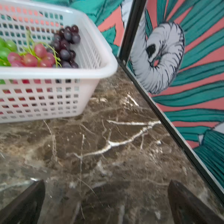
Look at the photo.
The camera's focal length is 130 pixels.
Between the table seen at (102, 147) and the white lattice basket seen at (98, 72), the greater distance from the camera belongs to the table.
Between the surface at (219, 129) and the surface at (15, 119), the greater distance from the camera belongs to the surface at (219, 129).
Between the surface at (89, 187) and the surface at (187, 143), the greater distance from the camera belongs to the surface at (187, 143).
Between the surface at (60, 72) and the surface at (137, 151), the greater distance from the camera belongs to the surface at (137, 151).
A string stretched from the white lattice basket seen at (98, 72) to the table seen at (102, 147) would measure 11 centimeters.
